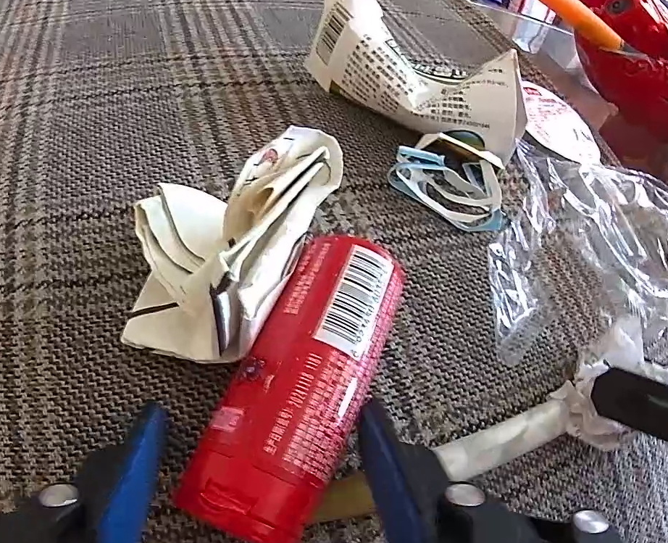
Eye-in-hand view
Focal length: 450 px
**Question:** Checking: how far is the spot at pixel (599, 476) from my camera right now? Measure in centimetres. Leave out the unit.
**Answer:** 14.3

**Question:** How do the spot at pixel (188, 96) and the spot at pixel (131, 245) compare, which is closer to the camera?
**Answer:** spot at pixel (131, 245)

**Question:** From the camera's point of view, is the spot at pixel (333, 452) more than 20 centimeters away? Answer yes or no.
**Answer:** No.

**Question:** The spot at pixel (290, 5) nearer to the lens than the spot at pixel (432, 497)? Answer yes or no.
**Answer:** No.

**Question:** From this vantage point, how far off is the spot at pixel (607, 176)? Measure in centimetres. Leave out the unit.
**Answer:** 21.5

